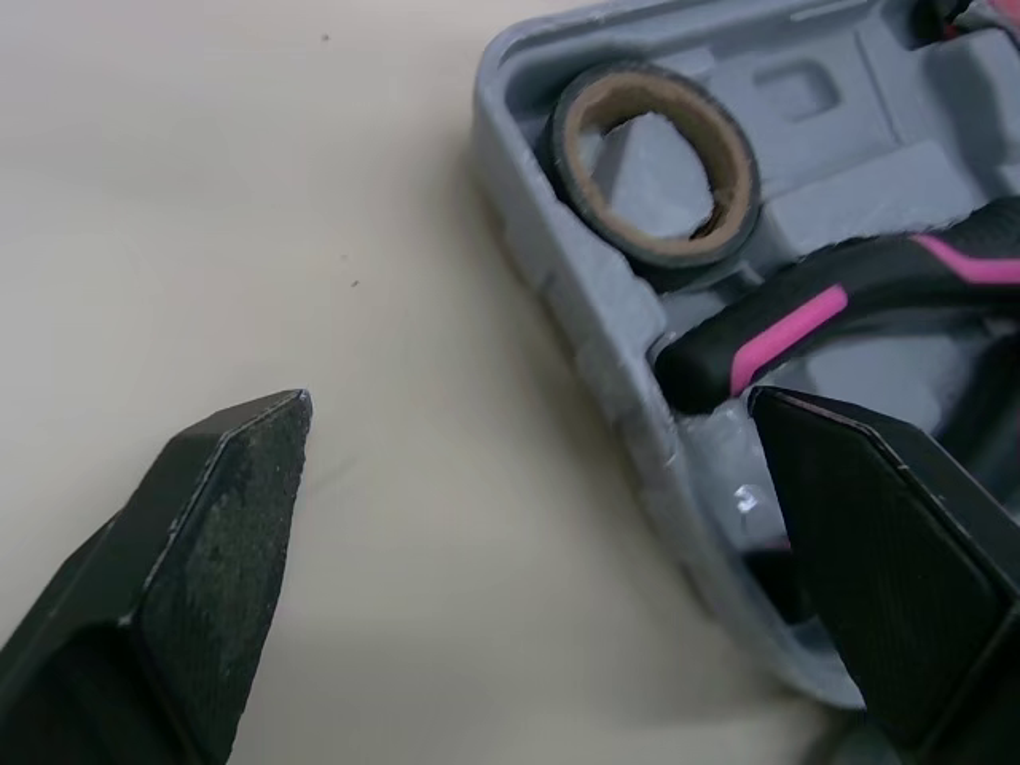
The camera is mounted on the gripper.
Is the dark tape roll more than 6.5 cm in width?

no

The dark tape roll is how far from the camera?

11.0 cm

